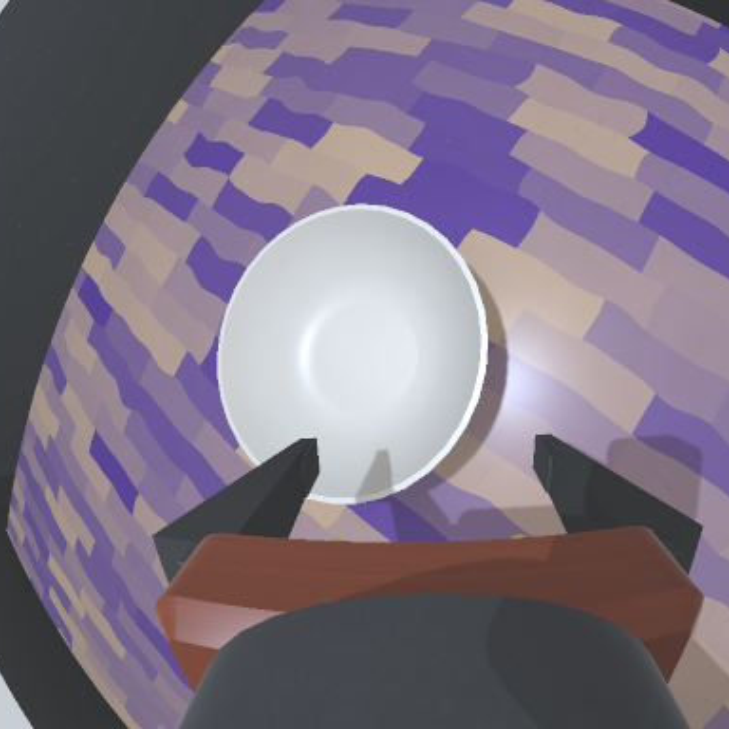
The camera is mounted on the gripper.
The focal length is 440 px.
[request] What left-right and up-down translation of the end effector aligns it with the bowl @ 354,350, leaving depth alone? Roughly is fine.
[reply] 0.04 meters to the left / 0.02 meters up
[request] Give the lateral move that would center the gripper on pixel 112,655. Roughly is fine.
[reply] 0.32 meters to the left
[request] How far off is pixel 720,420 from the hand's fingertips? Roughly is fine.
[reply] approx. 0.16 meters
